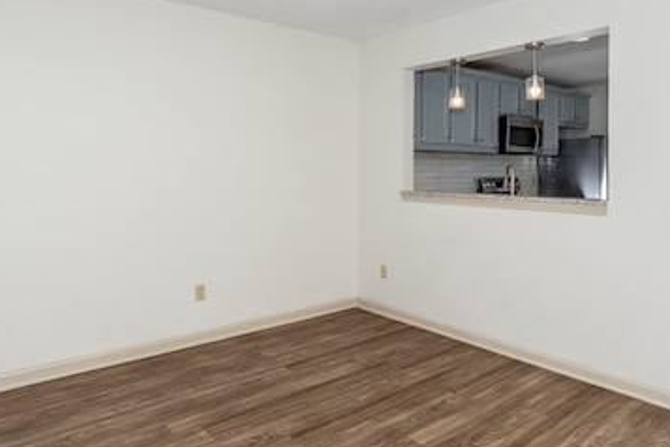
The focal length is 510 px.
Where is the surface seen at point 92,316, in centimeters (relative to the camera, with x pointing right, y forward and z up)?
(-157, 351, -59)

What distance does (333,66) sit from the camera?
179 inches

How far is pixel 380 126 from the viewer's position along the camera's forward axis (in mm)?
4561

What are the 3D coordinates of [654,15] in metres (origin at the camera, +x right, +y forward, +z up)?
(1.78, 2.65, 1.16)

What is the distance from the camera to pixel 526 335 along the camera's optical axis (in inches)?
138

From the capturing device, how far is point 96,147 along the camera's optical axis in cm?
343

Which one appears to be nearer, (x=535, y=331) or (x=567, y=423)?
(x=567, y=423)

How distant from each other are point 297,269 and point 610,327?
2.46 meters

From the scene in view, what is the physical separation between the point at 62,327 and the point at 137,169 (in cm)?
110

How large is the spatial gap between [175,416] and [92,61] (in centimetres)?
226

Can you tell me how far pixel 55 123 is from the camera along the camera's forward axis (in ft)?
10.7

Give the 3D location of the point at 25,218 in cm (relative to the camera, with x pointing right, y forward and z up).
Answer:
(-186, 322, 5)

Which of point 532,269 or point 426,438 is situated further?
point 532,269

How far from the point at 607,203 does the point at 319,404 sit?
6.72ft

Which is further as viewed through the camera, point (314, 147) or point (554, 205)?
point (314, 147)

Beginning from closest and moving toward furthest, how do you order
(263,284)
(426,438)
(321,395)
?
(426,438)
(321,395)
(263,284)

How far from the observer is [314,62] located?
4.41 metres

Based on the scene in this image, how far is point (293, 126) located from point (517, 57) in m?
2.28

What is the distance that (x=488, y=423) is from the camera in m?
2.69

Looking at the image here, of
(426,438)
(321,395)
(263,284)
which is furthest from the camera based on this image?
(263,284)

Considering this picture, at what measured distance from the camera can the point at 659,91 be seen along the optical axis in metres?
2.69

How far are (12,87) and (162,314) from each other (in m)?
1.75

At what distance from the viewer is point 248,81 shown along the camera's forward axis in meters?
4.05
